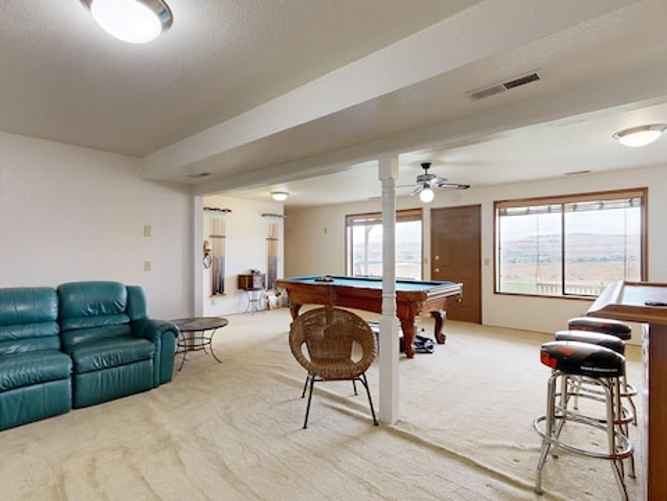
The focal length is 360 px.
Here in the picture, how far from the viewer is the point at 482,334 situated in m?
5.64

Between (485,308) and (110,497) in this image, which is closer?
(110,497)

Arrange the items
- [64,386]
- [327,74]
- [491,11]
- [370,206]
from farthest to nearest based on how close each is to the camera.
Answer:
[370,206]
[64,386]
[327,74]
[491,11]

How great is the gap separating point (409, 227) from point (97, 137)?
18.5 ft

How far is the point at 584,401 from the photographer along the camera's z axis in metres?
3.33

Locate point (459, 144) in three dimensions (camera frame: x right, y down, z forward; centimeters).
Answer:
(86, -74, 259)

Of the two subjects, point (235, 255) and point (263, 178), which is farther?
point (235, 255)

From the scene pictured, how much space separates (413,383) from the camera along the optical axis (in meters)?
3.57

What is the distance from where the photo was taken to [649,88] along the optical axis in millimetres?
1929

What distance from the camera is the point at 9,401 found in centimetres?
244

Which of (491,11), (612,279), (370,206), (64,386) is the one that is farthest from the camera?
(370,206)

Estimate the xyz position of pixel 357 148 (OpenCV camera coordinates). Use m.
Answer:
(0.19, -0.85, 3.04)

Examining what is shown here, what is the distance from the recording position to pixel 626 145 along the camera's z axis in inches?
146

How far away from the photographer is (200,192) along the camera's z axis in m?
4.67

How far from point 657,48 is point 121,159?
4581 mm

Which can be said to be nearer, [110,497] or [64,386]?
[110,497]

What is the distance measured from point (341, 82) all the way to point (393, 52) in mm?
369

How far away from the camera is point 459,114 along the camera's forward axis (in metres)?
2.42

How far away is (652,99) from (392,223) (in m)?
1.57

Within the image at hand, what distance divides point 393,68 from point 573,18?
2.59 ft

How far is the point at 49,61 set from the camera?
2035 mm

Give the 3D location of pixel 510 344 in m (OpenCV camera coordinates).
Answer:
(2.37, 1.27, 5.08)

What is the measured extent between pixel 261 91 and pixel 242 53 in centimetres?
46
